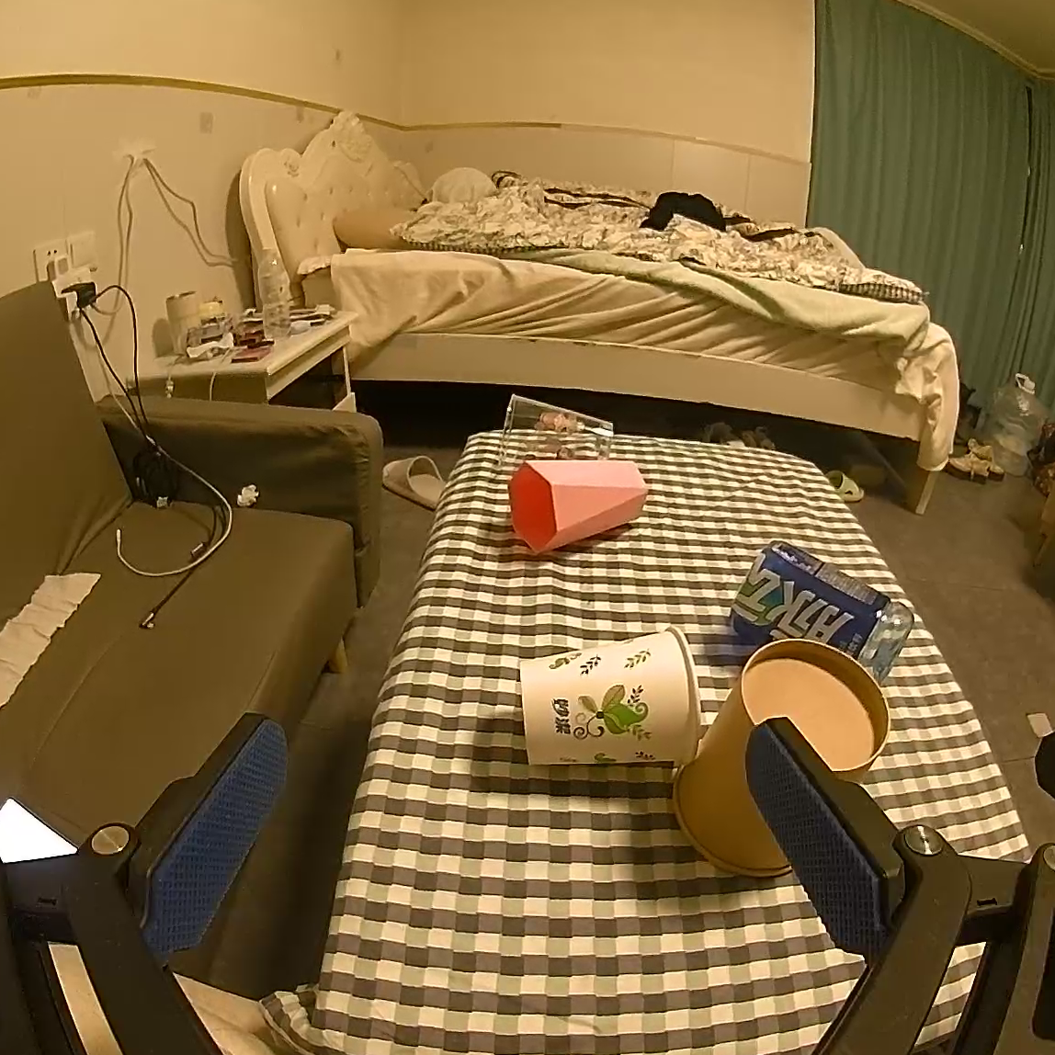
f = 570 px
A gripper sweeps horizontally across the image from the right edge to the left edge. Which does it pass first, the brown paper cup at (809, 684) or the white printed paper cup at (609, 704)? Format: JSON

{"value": "the brown paper cup"}

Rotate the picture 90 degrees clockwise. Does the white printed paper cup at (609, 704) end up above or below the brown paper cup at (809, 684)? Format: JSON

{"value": "above"}

